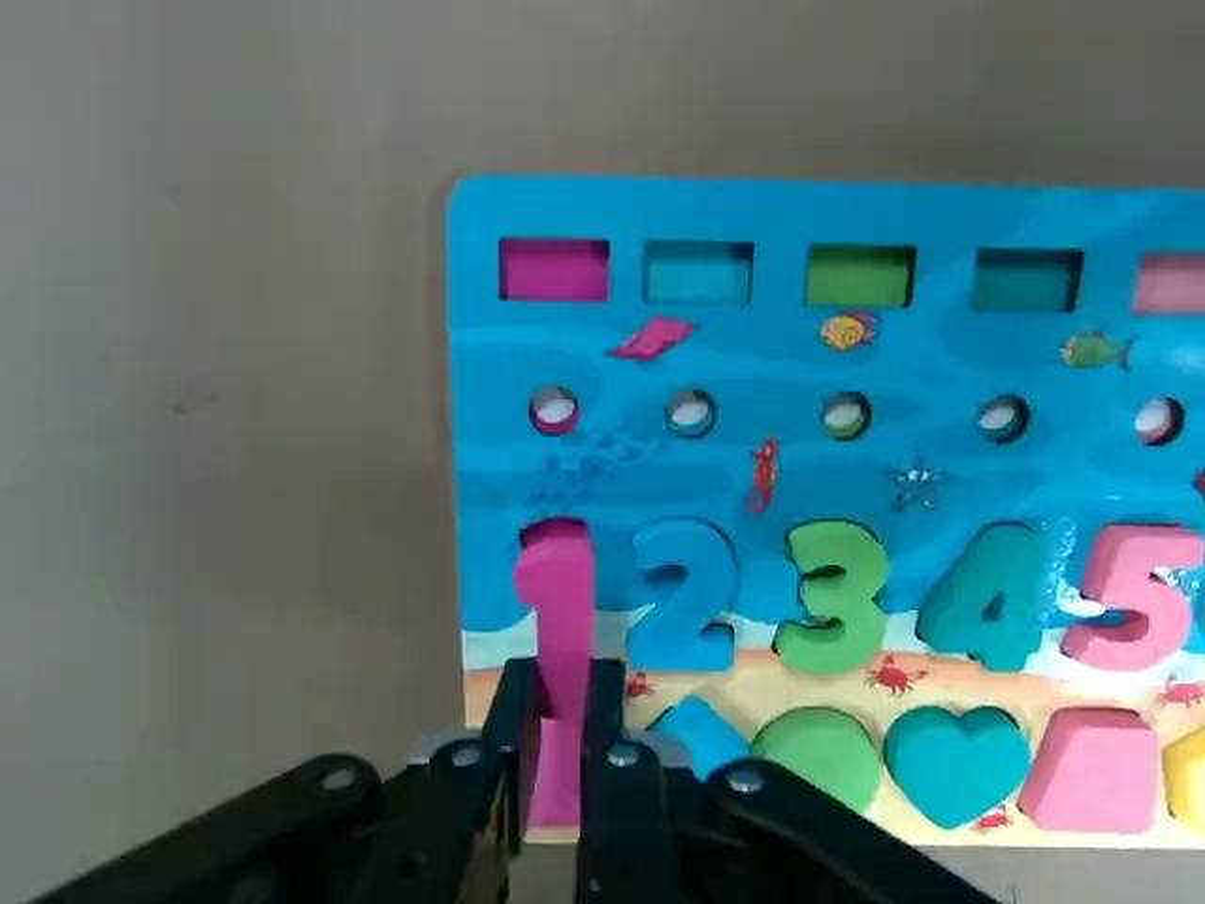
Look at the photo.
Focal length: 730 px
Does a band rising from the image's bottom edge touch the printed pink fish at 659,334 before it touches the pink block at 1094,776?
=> No
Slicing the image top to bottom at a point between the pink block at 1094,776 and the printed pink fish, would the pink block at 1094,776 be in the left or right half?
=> Right
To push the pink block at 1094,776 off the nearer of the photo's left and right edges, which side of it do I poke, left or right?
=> Left
